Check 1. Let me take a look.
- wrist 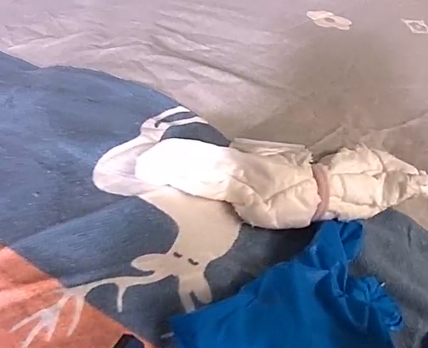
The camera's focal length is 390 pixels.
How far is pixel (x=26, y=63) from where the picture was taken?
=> ~27.7 centimeters
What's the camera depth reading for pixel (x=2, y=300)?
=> ~13.8 centimeters
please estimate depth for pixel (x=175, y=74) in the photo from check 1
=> ~26.3 centimeters
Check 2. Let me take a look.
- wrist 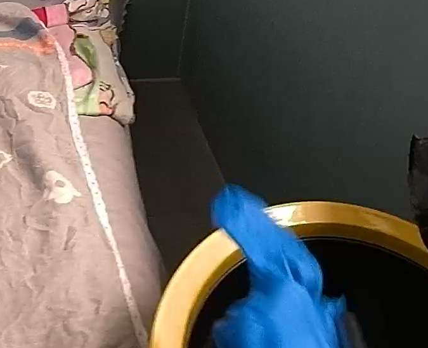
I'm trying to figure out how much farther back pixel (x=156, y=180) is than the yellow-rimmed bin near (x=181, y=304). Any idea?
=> ~97.6 centimeters
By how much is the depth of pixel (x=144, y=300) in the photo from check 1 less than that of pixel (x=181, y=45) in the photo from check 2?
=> 156.0 centimeters
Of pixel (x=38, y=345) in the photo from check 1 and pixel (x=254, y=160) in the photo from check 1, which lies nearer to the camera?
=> Pixel (x=38, y=345) in the photo from check 1
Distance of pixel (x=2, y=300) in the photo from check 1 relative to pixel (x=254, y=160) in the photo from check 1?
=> ~12.4 centimeters
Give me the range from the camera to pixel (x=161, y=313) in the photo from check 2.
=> ~20.2 centimeters
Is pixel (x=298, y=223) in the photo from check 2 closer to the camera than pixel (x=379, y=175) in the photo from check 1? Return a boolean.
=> False
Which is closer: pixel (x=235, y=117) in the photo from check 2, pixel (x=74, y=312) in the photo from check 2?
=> Pixel (x=74, y=312) in the photo from check 2
